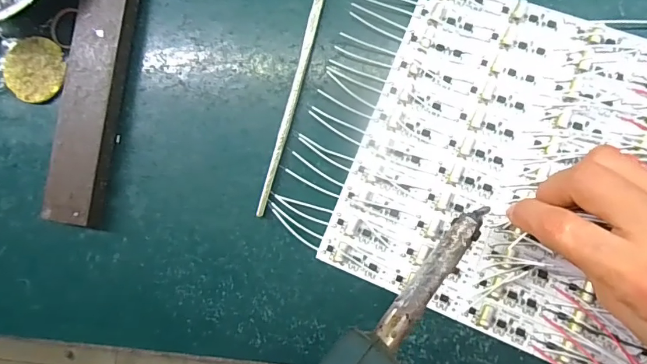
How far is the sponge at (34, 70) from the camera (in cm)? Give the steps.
Edge pixels: (34, 36), (34, 104)
Actual size ≈ 4.8 cm
Apparent size = 104 − 36 = 68 px
Focal length ≈ 430 px
Distance from the camera = focal length × actual size / apparent size = 430 × 4.8 / 68 = 30.4 cm
